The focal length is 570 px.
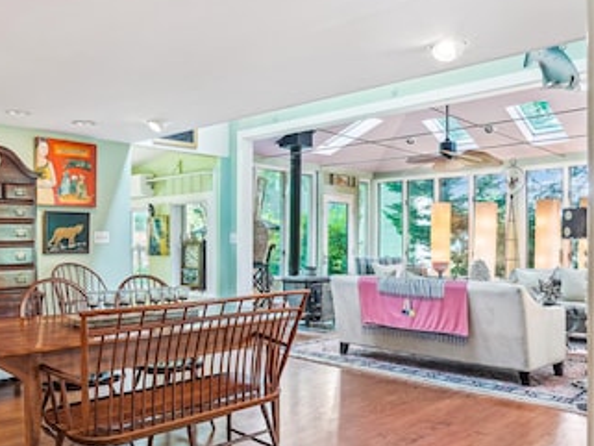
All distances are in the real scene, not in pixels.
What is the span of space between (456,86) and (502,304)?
70.1 inches

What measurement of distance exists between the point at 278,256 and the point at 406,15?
687cm

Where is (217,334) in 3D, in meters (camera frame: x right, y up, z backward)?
(-0.34, -0.47, -2.36)

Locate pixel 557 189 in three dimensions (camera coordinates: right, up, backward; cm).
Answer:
(392, 49, -949)

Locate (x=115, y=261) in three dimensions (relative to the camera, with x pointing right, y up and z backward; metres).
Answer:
(-1.73, -0.37, -5.22)

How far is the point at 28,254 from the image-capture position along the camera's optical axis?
4.11m

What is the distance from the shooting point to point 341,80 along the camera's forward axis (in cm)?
352

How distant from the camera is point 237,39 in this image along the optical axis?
9.08 ft

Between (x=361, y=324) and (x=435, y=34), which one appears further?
(x=361, y=324)

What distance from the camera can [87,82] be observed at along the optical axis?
10.9 ft

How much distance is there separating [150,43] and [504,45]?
171 cm

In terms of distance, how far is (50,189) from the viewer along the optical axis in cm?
476

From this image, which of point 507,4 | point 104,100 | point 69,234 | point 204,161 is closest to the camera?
point 507,4

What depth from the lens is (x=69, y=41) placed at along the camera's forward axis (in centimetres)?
267

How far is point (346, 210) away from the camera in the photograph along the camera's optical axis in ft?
35.3

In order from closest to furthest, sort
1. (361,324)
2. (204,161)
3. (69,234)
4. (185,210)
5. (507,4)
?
(507,4)
(69,234)
(361,324)
(204,161)
(185,210)

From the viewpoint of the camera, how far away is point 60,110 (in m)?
4.00

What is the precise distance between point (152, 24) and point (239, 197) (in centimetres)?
411

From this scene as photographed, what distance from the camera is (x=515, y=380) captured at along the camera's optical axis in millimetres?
5069

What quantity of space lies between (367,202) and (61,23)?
29.5ft

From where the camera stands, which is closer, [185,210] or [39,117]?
[39,117]

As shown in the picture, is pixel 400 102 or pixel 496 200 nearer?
pixel 400 102

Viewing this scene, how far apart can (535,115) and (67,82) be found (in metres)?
6.13
